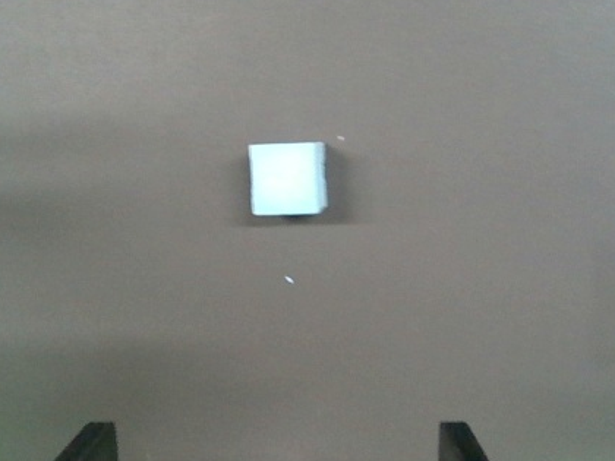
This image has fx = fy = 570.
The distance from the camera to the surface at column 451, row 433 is 14.1 centimetres.
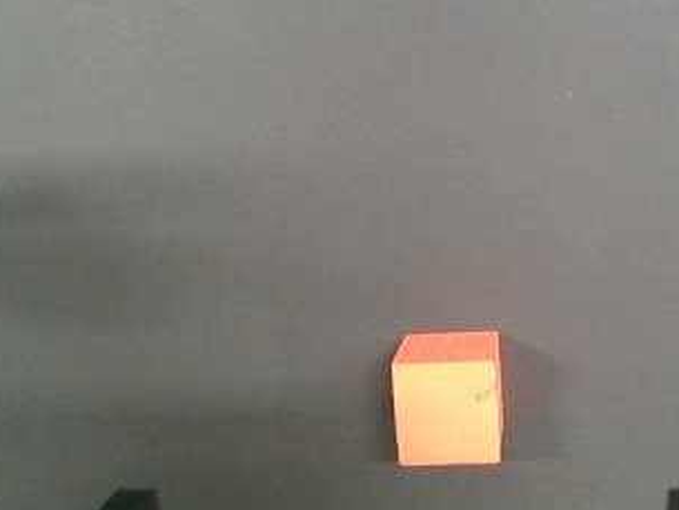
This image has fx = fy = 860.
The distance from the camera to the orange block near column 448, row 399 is 49.9 centimetres.
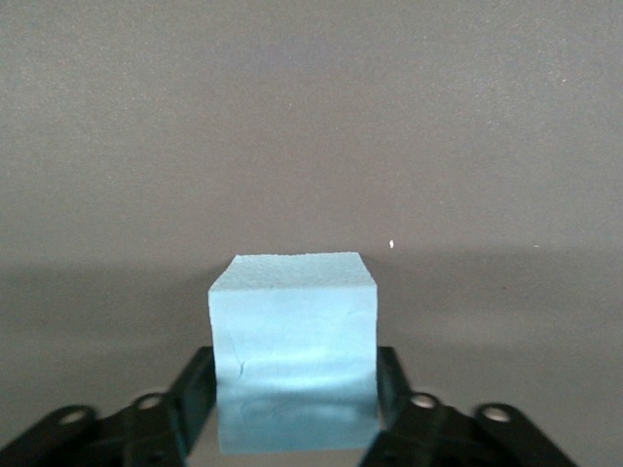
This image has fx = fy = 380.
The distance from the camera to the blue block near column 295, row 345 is 13.0 centimetres.
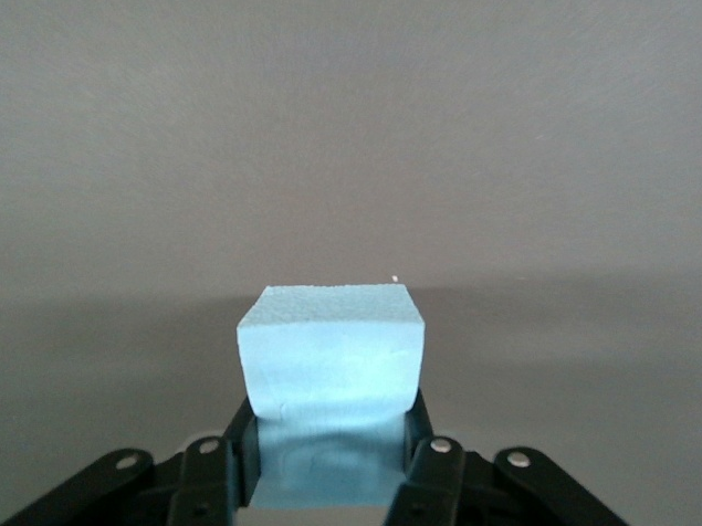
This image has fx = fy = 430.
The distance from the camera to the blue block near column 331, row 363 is 13.5 centimetres.
